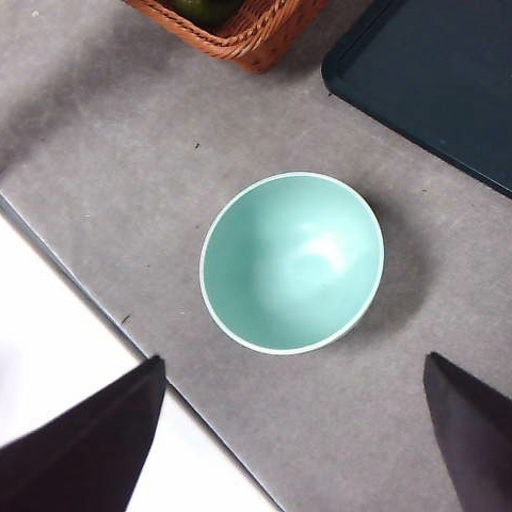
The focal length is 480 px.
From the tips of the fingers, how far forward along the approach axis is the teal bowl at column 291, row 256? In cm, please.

Approximately 22.3 cm

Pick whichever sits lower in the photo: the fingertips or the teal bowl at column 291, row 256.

The fingertips

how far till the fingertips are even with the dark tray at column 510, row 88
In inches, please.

Approximately 10.7 in

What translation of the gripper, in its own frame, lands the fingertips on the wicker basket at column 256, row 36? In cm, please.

Left 2.8 cm / up 9.3 cm / forward 28.9 cm

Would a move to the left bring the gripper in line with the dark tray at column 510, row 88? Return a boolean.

False

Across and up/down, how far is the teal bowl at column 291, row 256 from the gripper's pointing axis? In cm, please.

Left 0.2 cm / down 5.6 cm

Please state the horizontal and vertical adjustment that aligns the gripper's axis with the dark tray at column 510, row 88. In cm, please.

Right 15.9 cm / up 5.8 cm

